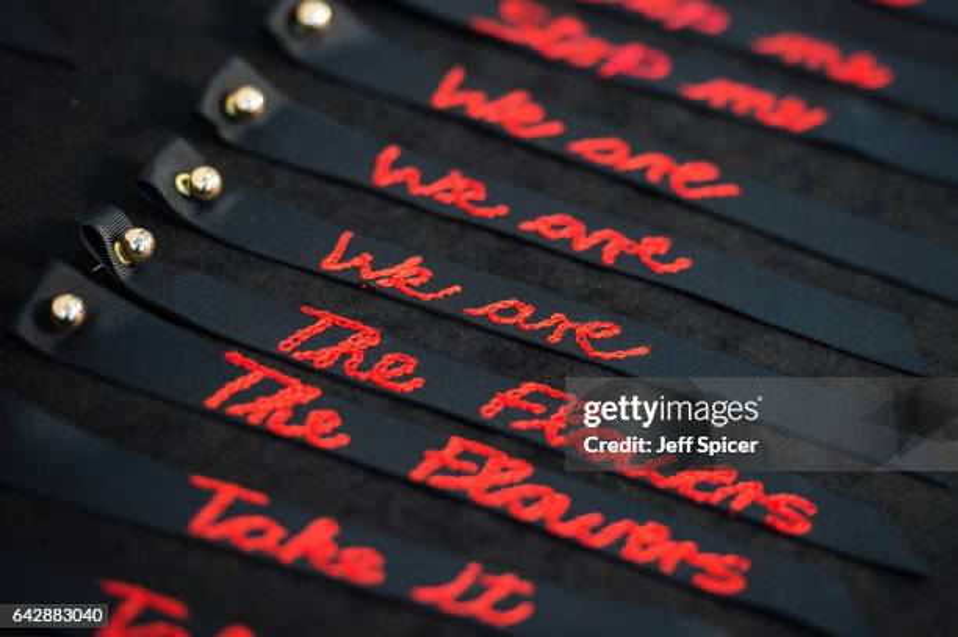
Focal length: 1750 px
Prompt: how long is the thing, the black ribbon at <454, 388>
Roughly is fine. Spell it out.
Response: Eight inches.

